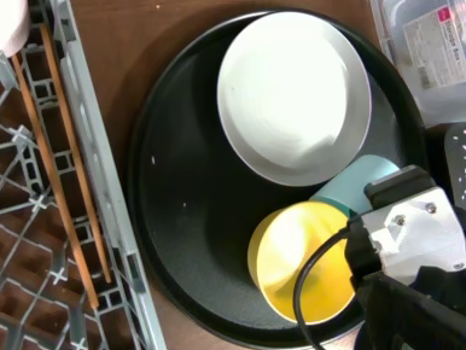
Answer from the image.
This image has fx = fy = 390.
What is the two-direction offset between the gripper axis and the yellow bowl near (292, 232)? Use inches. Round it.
right: 5 in; down: 7 in
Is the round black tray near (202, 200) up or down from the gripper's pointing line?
down
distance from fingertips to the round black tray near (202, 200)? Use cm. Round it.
approx. 31 cm
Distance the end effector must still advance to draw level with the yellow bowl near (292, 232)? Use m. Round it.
approx. 0.25 m
